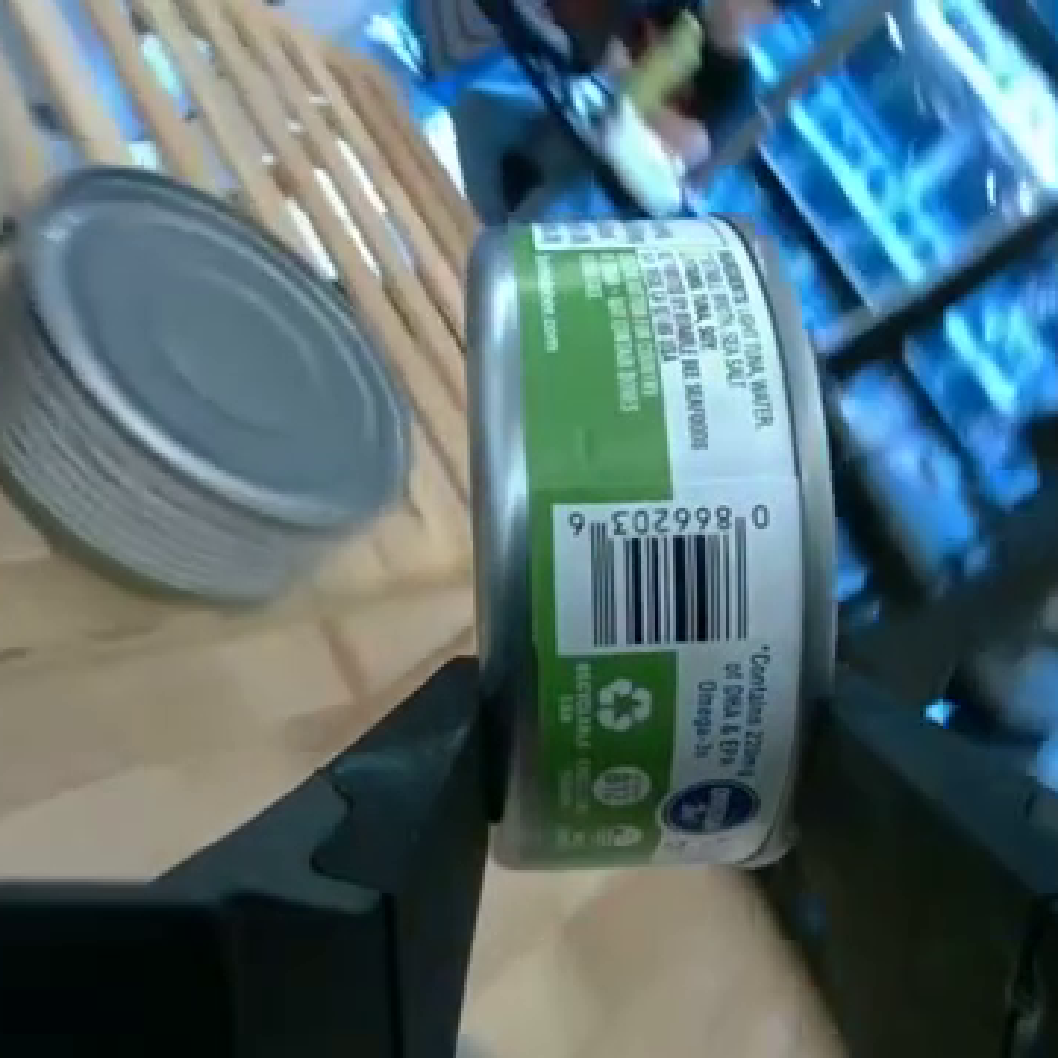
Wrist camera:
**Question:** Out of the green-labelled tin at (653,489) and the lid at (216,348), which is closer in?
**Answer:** green-labelled tin

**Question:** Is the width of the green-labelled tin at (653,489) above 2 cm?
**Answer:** yes

